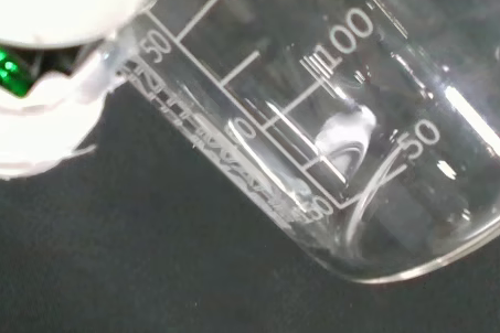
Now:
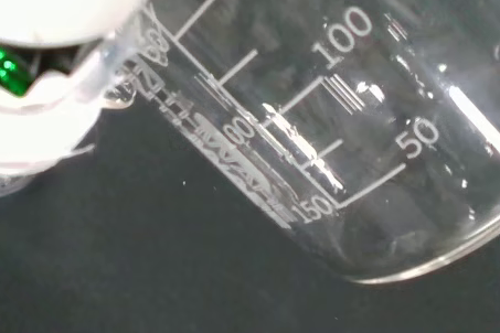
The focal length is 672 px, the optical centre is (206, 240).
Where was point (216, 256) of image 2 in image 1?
[224, 229]
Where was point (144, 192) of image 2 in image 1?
[147, 154]
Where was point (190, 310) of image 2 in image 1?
[192, 286]
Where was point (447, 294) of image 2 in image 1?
[470, 287]
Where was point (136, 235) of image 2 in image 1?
[136, 200]
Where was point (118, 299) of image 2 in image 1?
[114, 269]
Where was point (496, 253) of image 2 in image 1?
out of view
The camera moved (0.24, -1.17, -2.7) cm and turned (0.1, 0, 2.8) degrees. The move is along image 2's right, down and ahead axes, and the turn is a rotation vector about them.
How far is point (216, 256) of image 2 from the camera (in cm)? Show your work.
Same point in image 1: (224, 229)
Lens distortion: small
Corrected for the turn = (224, 229) rotated by (-0.1, 0, -2.8) degrees = (223, 229)
Parallax in y = 229 − 256 = -27 px
Pixels from centre = 229 − 240 = -11 px
Depth = (focal length × move down − pixels from centre × move ahead) / parallax = (672 × (-1.17) − (-11) × (-2.7)) / (-27) = (-786.24 − 29.7) / (-27) = -815.94 / (-27) = 30.2 cm
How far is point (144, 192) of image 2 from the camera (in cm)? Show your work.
Same point in image 1: (147, 154)
Lens distortion: small
Corrected for the turn = (147, 154) rotated by (-0.1, 0, -2.8) degrees = (143, 158)
Parallax in y = 158 − 192 = -34 px
Pixels from centre = 158 − 240 = -82 px
Depth = (focal length × move down − pixels from centre × move ahead) / parallax = (672 × (-1.17) − (-82) × (-2.7)) / (-34) = (-786.24 − 221.4) / (-34) = -1007.64 / (-34) = 29.6 cm
